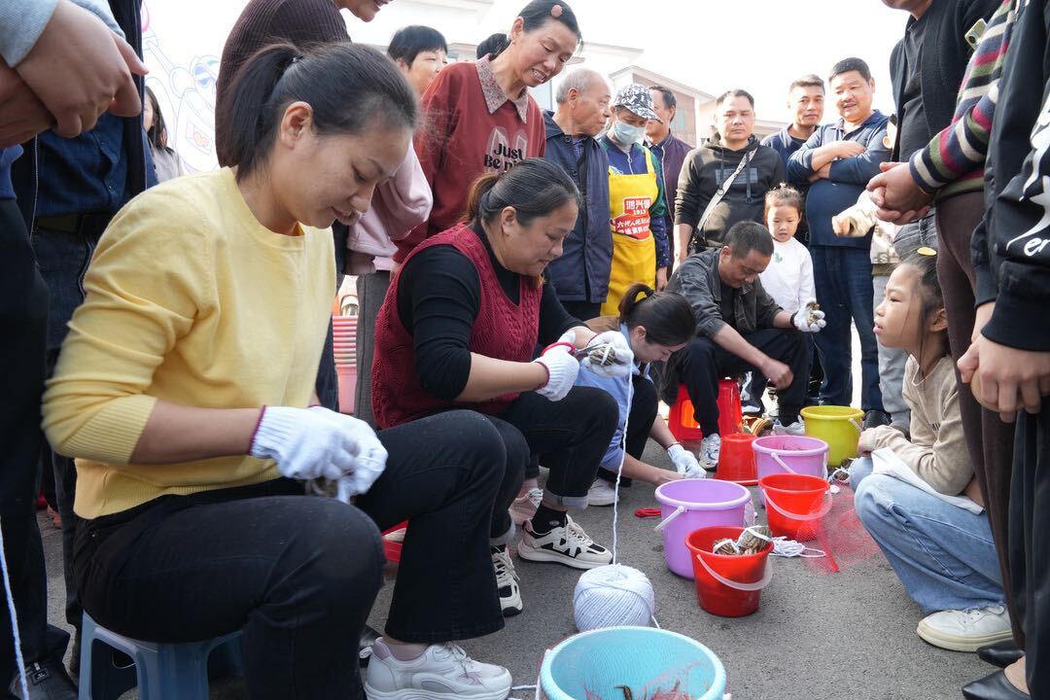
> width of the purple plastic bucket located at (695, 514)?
about 0.8 ft
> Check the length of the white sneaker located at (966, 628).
about 0.7 ft
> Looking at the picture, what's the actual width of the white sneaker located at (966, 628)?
about 0.3 ft
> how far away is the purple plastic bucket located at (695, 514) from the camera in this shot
about 8.5 ft
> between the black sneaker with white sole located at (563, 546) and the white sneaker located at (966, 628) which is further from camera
the black sneaker with white sole
